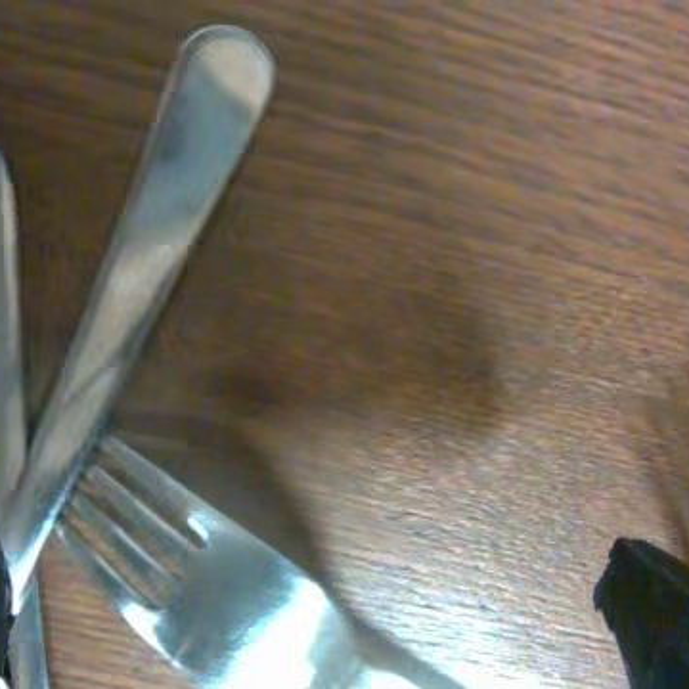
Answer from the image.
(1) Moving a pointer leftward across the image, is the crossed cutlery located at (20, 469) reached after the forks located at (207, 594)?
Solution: yes
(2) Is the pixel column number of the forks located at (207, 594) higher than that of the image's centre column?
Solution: no
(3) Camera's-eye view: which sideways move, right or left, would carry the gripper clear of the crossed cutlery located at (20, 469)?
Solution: right
